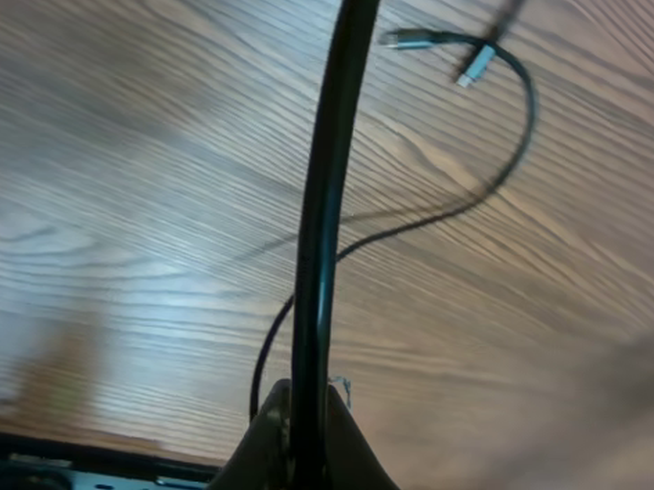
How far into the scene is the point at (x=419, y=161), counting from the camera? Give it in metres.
0.326 m
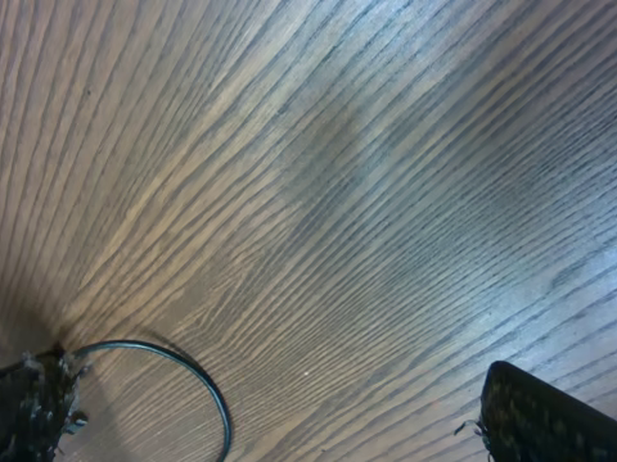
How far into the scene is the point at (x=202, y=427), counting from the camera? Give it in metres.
0.305 m
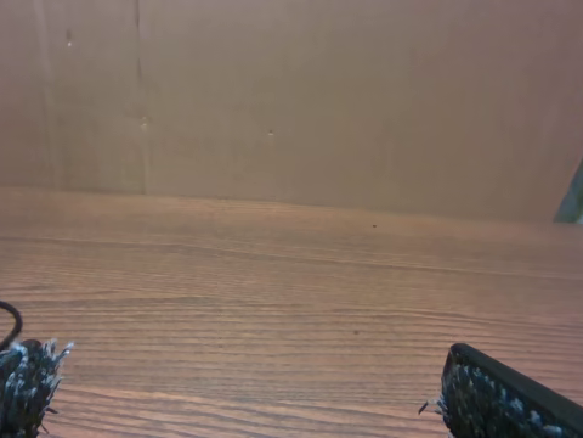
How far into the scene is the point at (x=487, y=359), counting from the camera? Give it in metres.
0.087 m
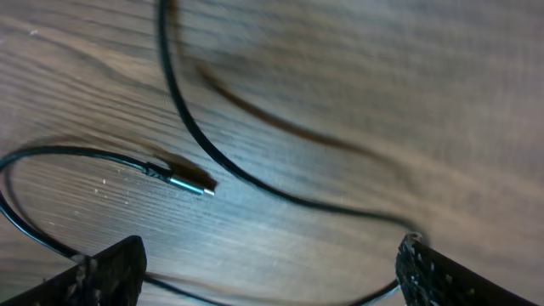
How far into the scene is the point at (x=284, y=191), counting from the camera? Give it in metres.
0.172 m
